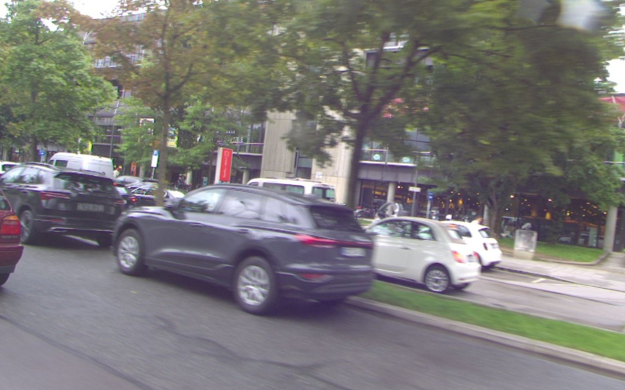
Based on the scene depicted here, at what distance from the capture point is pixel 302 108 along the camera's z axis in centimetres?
1123

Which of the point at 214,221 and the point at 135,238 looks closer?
the point at 214,221

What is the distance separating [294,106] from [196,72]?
3.05 m

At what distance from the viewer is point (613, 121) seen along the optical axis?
7686 millimetres

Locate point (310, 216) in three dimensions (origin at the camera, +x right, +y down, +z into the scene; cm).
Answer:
(-1, 28, 641)

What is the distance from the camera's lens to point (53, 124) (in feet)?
54.3

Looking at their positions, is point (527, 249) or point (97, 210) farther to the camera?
point (527, 249)

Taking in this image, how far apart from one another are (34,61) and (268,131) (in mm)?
28191

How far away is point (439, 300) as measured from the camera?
8054 millimetres

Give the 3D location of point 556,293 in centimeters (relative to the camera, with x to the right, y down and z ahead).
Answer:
(654, 255, 1220)

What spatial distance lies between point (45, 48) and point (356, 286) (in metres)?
13.6

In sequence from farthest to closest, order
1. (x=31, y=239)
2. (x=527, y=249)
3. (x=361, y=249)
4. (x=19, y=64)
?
(x=527, y=249)
(x=19, y=64)
(x=361, y=249)
(x=31, y=239)

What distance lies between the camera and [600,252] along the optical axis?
24.2 metres

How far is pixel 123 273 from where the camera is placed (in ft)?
27.8

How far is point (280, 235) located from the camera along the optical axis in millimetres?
6405

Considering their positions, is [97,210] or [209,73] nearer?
[97,210]

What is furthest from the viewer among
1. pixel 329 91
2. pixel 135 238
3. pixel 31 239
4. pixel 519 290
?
pixel 519 290

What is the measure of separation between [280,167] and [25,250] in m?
36.6

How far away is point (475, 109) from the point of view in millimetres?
7446

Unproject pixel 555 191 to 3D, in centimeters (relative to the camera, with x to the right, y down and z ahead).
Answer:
(1283, -19, 2418)

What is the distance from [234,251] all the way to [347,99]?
4.87 meters

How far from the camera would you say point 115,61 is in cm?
1303

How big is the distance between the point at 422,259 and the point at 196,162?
3288 centimetres
